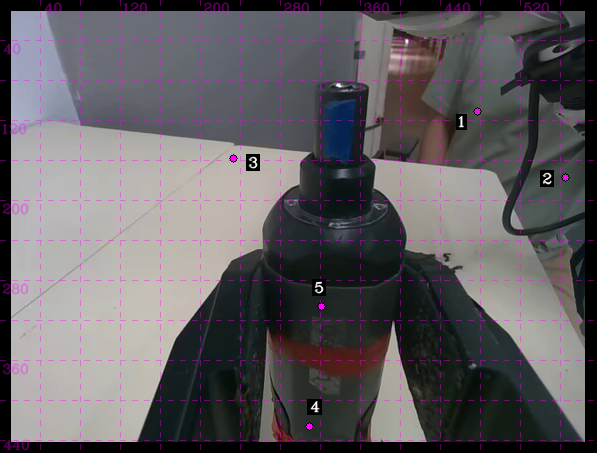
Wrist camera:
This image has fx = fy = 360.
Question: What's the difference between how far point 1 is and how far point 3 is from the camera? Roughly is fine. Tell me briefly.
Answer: Close to 27 centimeters.

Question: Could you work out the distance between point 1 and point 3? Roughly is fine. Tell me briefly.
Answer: Close to 59 centimeters.

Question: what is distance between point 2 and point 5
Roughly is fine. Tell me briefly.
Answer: roughly 93 centimeters

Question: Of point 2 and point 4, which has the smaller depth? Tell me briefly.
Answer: Point 4, it seems.

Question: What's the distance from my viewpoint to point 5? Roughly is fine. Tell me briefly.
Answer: Depth: 7 centimeters.

